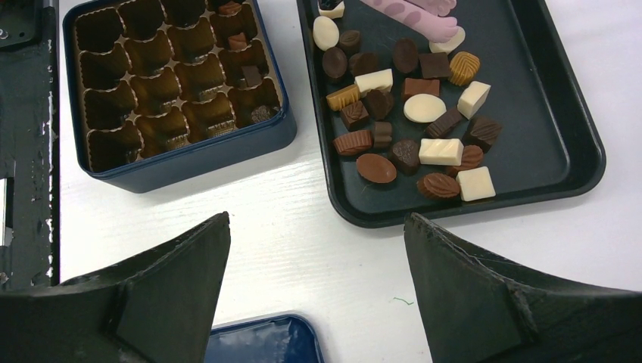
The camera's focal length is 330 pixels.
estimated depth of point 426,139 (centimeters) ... 29.8
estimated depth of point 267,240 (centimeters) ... 30.2
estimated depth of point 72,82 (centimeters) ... 29.5
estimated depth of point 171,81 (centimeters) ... 31.4
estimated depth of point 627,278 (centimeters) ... 27.4
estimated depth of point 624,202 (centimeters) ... 29.0
